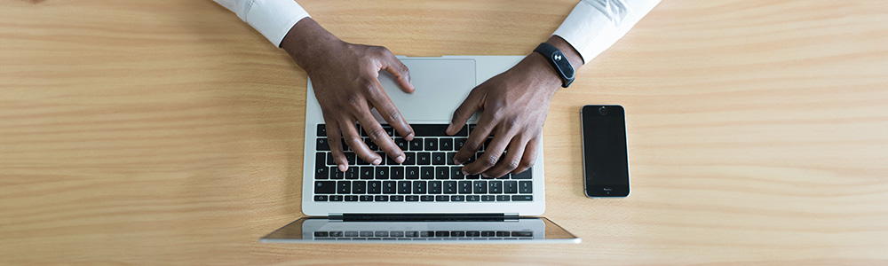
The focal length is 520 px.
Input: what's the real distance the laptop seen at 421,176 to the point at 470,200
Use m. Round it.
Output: Best guess: 0.07 meters.
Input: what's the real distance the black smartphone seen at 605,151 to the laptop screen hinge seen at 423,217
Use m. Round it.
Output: Best guess: 0.25 meters.
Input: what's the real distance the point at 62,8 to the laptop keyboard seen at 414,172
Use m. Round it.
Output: Best guess: 0.55 meters.
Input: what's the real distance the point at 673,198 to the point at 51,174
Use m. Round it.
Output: Best guess: 0.81 meters.
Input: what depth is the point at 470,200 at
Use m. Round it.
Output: Around 0.67 meters.
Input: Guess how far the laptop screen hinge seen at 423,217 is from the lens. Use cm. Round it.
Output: That's 66 centimeters.
